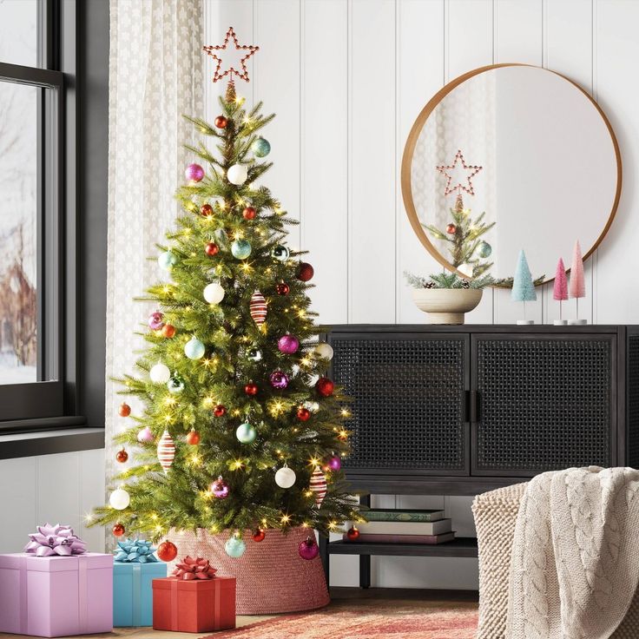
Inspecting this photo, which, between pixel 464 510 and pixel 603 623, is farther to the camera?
pixel 464 510

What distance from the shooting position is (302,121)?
7.28 metres

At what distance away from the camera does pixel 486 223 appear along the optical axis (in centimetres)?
683

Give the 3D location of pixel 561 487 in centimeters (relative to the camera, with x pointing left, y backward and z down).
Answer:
(-50, -394, 34)

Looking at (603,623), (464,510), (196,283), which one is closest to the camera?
(603,623)

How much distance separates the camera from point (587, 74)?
6732mm

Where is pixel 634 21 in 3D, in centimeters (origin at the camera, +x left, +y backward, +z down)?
(-109, -667, -103)

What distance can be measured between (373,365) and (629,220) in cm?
106

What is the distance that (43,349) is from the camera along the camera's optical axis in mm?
6983

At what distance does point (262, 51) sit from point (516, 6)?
1.05 m

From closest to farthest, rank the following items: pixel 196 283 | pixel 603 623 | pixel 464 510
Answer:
1. pixel 603 623
2. pixel 196 283
3. pixel 464 510

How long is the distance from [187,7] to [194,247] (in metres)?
1.44

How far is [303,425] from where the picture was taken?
589 cm

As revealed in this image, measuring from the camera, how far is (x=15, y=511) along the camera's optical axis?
6135 mm

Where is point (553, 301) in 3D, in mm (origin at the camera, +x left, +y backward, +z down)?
(-826, -6793, -63)

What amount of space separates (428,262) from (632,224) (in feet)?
2.60

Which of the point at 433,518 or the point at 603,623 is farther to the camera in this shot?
the point at 433,518

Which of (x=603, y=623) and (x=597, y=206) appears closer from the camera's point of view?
(x=603, y=623)

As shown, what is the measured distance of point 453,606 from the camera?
637 centimetres

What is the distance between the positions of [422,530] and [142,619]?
3.65 ft

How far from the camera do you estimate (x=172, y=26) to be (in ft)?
22.5

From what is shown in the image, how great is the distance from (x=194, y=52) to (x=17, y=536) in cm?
194

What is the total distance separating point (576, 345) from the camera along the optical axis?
6071 millimetres
